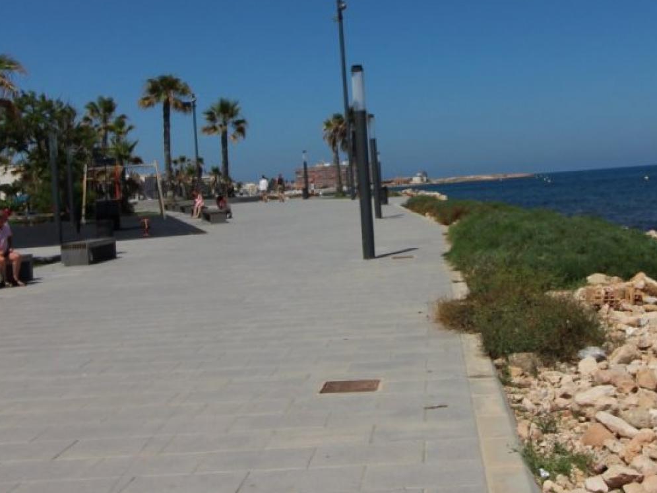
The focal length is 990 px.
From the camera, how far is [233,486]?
5319mm

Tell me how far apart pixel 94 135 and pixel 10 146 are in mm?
9203

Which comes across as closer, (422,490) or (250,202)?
(422,490)

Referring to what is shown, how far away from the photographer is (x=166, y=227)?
119 ft

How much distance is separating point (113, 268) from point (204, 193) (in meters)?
37.3

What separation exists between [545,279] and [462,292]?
148 cm

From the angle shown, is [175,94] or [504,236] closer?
[504,236]

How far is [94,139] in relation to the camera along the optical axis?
5659cm

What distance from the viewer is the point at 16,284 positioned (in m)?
17.7

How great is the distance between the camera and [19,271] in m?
17.6

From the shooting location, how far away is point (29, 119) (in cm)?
4814

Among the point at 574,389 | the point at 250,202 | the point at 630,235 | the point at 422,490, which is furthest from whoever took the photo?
the point at 250,202

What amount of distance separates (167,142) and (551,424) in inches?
2403

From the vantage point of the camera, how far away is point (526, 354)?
806 cm

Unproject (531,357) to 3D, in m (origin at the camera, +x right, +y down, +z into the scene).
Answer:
(1.64, 0.88, 7.97)

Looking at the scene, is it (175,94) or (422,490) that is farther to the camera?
(175,94)

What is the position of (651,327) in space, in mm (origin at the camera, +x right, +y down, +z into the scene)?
(2975, 735, 9067)

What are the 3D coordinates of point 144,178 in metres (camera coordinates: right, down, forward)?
(-13.05, -4.97, 71.02)

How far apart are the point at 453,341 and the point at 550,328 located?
1157 millimetres

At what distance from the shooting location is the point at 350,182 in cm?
6020

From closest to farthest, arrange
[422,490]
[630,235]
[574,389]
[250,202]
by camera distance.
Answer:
1. [422,490]
2. [574,389]
3. [630,235]
4. [250,202]

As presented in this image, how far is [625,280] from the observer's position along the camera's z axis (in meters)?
12.1

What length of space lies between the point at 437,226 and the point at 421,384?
776 inches
